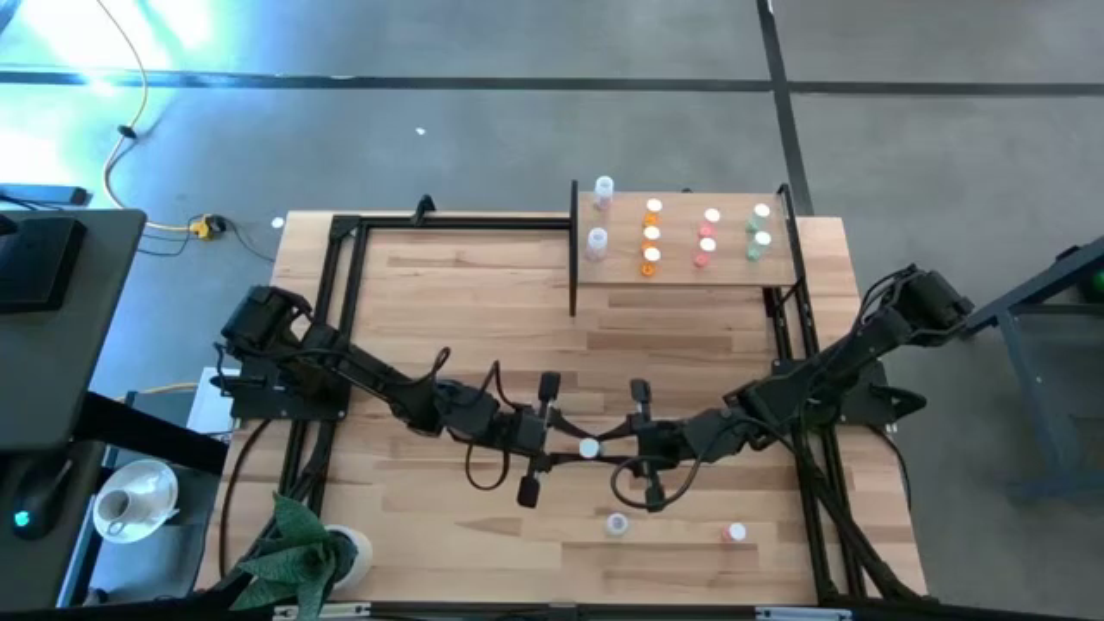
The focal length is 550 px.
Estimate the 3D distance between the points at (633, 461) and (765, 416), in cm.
18.1
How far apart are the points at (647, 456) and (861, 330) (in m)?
0.306
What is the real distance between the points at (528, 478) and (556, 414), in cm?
9.5
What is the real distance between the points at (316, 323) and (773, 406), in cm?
58.8
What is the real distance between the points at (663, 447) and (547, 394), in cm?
17.5
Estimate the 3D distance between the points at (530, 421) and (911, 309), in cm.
51.1
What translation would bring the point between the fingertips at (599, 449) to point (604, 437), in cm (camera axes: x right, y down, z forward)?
0.7, -1.8, -0.4
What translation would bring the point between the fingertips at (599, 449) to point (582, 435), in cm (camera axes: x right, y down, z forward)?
-2.5, -2.1, -0.6
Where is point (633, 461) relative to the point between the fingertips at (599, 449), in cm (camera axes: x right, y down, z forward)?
4.3, 0.6, -4.1
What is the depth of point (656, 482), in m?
0.750
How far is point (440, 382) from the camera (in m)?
0.780
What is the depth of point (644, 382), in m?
0.769
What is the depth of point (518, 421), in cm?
73.1
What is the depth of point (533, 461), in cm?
77.1
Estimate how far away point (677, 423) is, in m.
0.737
